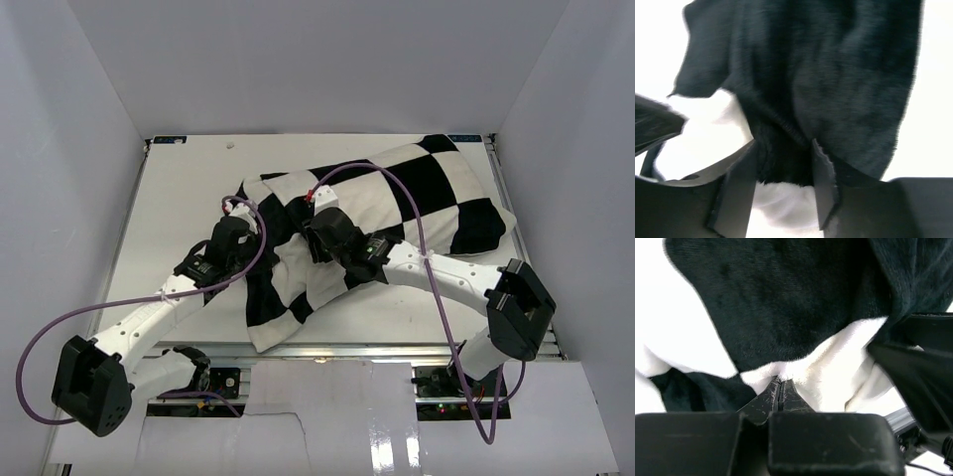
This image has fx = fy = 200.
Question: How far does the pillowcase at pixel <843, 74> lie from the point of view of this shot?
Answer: 4.6 inches

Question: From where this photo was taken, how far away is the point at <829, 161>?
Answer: 3.9 inches

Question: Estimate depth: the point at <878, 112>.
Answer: 4.6 inches

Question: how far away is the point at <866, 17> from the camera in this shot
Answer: 4.5 inches

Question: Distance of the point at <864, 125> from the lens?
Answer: 4.7 inches

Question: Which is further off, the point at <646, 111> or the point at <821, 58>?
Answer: the point at <646, 111>

